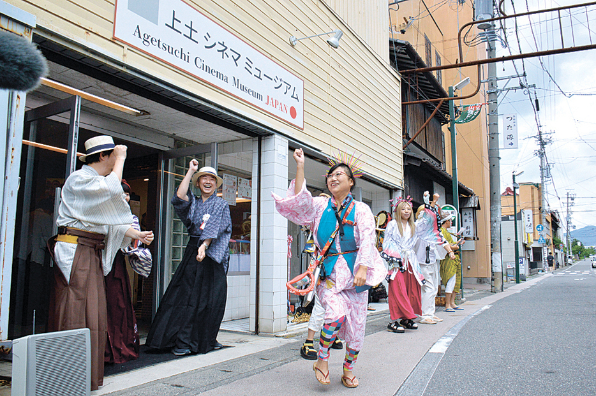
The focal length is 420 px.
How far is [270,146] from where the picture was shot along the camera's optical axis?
6.01 m

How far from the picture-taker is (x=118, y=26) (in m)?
3.87

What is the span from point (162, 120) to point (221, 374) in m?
3.23

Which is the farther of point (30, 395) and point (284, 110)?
point (284, 110)

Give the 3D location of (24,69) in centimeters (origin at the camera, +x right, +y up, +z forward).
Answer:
(-79, 37, 121)

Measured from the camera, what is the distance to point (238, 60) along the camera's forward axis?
5371 mm

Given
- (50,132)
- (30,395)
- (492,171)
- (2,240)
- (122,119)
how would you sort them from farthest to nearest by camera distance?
(492,171)
(122,119)
(50,132)
(2,240)
(30,395)

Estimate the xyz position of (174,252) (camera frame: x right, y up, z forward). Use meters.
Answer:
(-1.77, -0.78, 6.07)

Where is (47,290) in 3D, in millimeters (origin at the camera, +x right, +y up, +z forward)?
(-2559, -945, 4320)

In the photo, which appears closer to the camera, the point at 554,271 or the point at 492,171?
the point at 492,171

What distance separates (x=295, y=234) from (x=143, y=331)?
4.80 meters

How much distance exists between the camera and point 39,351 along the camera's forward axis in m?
2.36

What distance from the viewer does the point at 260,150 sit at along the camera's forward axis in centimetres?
611

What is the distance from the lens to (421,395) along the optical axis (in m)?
3.11

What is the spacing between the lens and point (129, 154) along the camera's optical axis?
253 inches

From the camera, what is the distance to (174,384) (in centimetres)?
335

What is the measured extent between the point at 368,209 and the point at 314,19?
495 cm

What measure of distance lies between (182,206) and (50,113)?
5.03 ft

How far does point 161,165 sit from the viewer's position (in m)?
6.04

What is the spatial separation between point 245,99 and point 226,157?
1.86m

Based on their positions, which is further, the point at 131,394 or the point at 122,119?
the point at 122,119

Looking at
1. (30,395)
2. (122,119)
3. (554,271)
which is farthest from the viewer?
(554,271)

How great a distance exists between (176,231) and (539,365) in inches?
184
